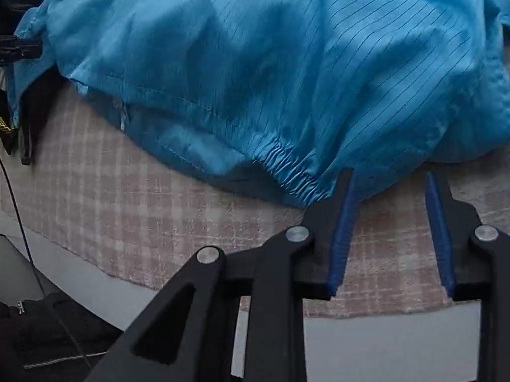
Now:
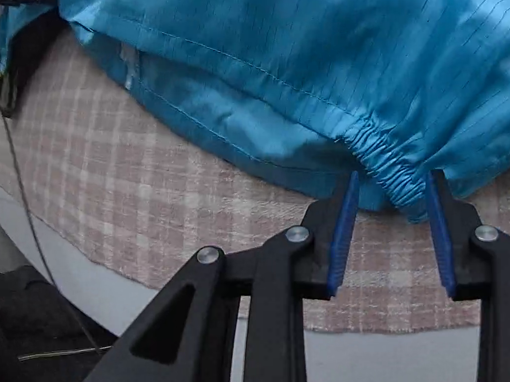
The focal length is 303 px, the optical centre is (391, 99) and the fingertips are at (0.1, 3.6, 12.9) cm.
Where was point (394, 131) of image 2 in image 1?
[294, 149]
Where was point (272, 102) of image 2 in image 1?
[216, 133]
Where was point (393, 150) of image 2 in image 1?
[296, 165]
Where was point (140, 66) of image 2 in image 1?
[128, 111]
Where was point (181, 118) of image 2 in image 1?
[162, 149]
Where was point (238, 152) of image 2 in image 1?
[202, 172]
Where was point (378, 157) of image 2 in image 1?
[286, 172]
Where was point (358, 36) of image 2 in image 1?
[261, 74]
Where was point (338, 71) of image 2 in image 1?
[253, 104]
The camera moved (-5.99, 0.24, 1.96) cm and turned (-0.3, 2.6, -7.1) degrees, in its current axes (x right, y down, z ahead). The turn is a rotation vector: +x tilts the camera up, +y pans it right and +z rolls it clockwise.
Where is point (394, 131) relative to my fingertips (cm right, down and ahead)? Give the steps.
Match in image 1: (294, 149)
Lens distortion: small
Without the rotation = (294, 149) rotated by (0.3, -2.6, 7.1) degrees = (273, 135)
Shift in x = 273 - 394 = -121 px
Pixels from centre = 273 - 391 = -118 px
Depth = (focal length × move right - pixels from centre × move ahead) / shift = (303 × (-5.99) - (-118) × 1.96) / (-121) = (-1814.97 - (-231.28)) / (-121) = -1583.69 / (-121) = 13.1 cm
Right of the camera = (x - centre x) × depth / focal length = (394 - 391) × 13.1 / 303 = 0.1 cm
Down from the camera = (y - centre y) × depth / focal length = (131 - 99) × 13.1 / 303 = 1.4 cm
Offset = (right, down, depth) - fingertips = (0.1, 1.4, 13.1) - (0.1, 3.6, 12.9) = (0.0, -2.2, 0.2) cm
Is that point where the fingertips would close? no
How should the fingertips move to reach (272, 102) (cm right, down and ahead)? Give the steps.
Match in image 1: (216, 133)
Lens distortion: too large to triangulate
Estimated depth ≈ 15.2 cm
Right of the camera ≈ -6.3 cm
Down from the camera ≈ 0.2 cm
Offset = (right, down, depth) - fingertips = (-6.3, 0.2, 15.2) - (0.1, 3.6, 12.9) = (-6.4, -3.4, 2.3) cm
Is that point where the fingertips would close? no
